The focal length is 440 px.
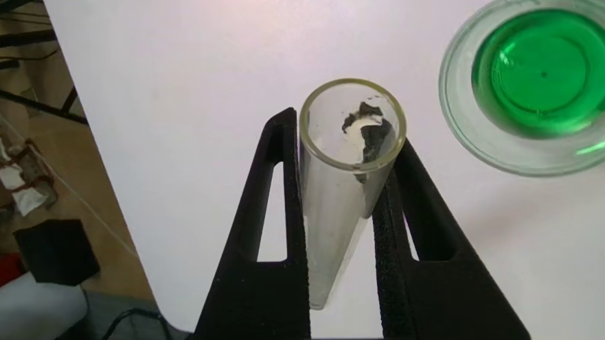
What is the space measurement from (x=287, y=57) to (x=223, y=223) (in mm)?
174

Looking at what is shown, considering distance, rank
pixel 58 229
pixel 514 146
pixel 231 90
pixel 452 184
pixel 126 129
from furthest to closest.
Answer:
pixel 58 229 → pixel 126 129 → pixel 231 90 → pixel 452 184 → pixel 514 146

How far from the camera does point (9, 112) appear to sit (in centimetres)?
217.5

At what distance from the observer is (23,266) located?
257.7 centimetres

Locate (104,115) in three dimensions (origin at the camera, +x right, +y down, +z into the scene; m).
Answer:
(-0.205, -0.057, 0.452)

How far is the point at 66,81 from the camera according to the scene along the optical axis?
5.995 ft

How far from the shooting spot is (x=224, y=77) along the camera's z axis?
13.89 inches

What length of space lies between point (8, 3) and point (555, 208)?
1.38m

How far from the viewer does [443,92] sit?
228 millimetres

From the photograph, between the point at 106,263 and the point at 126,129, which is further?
the point at 106,263

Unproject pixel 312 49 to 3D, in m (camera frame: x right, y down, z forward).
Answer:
(0.007, -0.084, 0.305)

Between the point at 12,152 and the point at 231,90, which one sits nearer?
the point at 231,90

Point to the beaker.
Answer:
[457, 103]

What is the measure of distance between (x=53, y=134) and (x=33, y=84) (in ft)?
0.79

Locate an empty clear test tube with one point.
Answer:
(334,212)

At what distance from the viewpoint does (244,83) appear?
0.34 metres

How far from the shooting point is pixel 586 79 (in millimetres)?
227

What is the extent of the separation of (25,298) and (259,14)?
2.45 meters

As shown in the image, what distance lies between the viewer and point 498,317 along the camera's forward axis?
0.239 feet
